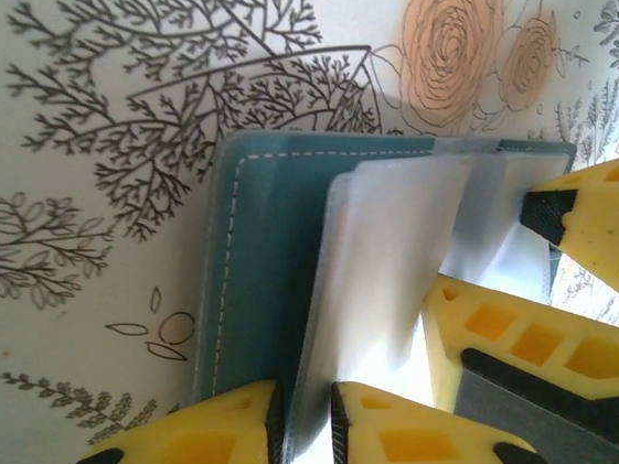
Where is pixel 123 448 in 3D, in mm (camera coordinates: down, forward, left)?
(32, 62, 28)

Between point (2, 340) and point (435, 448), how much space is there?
6.9cm

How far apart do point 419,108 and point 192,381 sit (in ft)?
0.27

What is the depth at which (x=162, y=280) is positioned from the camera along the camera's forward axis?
76 millimetres

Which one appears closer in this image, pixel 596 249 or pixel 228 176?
pixel 228 176

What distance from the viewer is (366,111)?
0.309 ft

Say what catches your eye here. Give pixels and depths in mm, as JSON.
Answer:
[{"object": "teal card holder", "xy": [265, 265], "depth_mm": 79}]

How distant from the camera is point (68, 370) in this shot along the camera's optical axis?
0.07 m

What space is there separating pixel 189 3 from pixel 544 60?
0.12 meters

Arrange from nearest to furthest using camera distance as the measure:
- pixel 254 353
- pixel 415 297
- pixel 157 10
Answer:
pixel 157 10, pixel 254 353, pixel 415 297

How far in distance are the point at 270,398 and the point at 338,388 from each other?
0.045ft

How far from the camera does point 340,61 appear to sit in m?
0.09

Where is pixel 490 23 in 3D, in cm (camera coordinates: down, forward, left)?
(-5.3, 11.2, -4.6)

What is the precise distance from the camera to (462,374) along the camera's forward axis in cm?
9.3

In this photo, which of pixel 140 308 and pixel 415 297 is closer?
pixel 140 308

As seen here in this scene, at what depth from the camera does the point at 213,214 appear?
0.07 metres

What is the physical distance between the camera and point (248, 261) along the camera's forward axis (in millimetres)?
77

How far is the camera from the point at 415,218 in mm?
101
